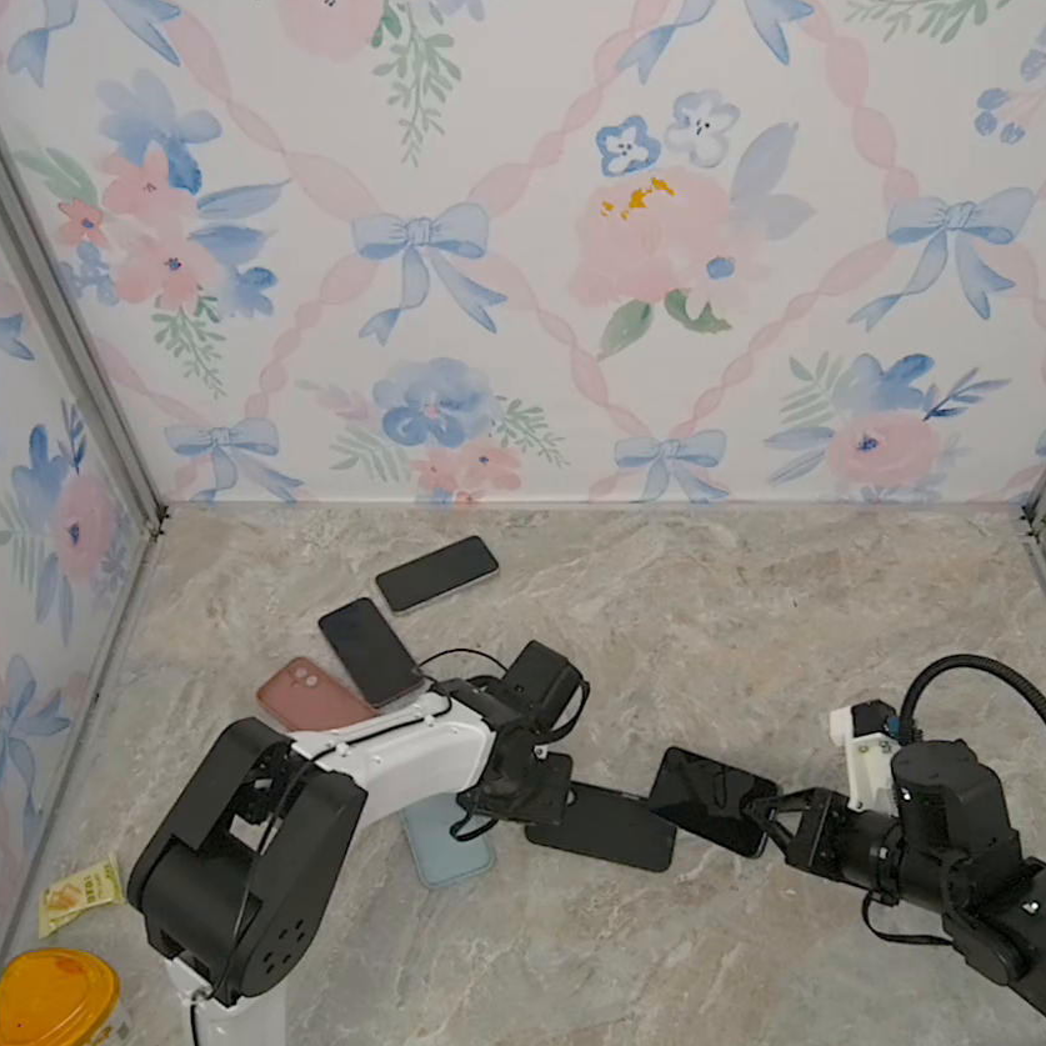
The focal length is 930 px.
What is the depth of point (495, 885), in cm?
91.5
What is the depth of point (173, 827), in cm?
51.9
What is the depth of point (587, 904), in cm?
90.4
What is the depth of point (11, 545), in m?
0.963
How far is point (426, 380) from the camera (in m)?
1.119
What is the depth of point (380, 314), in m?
1.047
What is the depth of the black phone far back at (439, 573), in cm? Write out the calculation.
Endpoints: (384, 595), (494, 551)
Real span ≈ 14.8 cm
Span in the image = √((494 − 384)² + (595 − 551)²) = 118 px
Distance = focal length × real span ÷ span in the image = 930 × 14.8 ÷ 118 = 116.6 cm
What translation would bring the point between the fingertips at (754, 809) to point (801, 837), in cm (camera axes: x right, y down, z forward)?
1.6, 0.2, -9.3
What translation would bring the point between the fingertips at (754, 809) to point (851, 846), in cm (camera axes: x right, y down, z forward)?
5.1, 0.6, -10.6
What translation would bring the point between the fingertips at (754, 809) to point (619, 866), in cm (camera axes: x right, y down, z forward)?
-10.9, 8.1, 11.1
